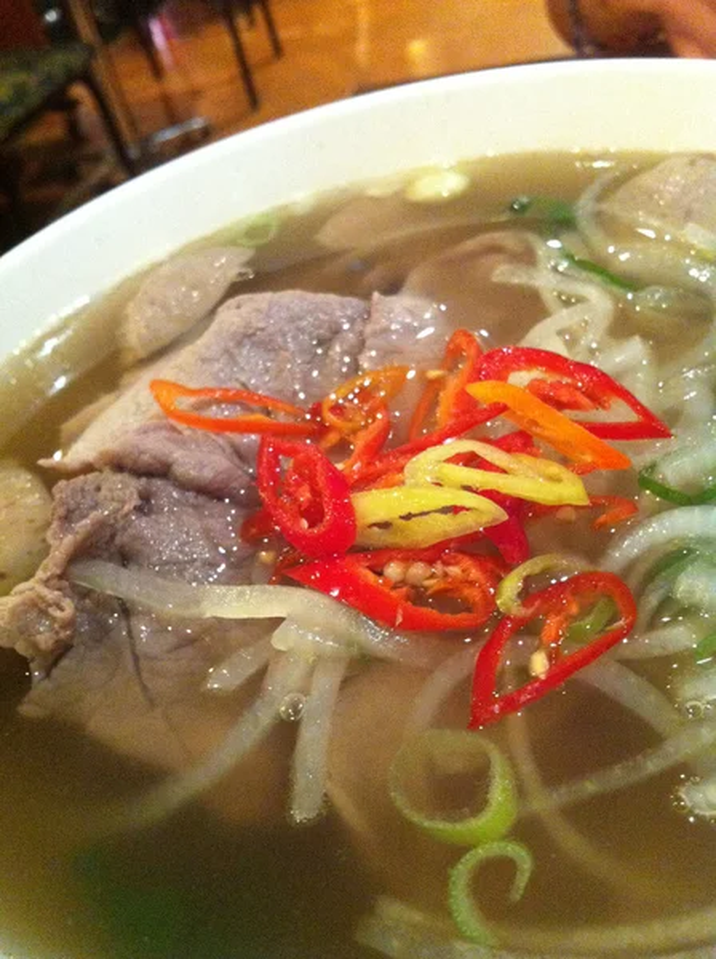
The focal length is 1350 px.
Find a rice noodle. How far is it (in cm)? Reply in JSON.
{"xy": [258, 608], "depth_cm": 21.4}
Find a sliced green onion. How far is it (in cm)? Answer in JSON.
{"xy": [446, 764], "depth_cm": 19.9}
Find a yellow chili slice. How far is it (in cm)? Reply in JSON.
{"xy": [509, 481], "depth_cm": 20.9}
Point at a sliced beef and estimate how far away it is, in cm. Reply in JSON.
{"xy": [256, 363], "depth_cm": 26.6}
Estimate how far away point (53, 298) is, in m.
0.28
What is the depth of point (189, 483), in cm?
23.8
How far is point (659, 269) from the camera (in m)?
0.27
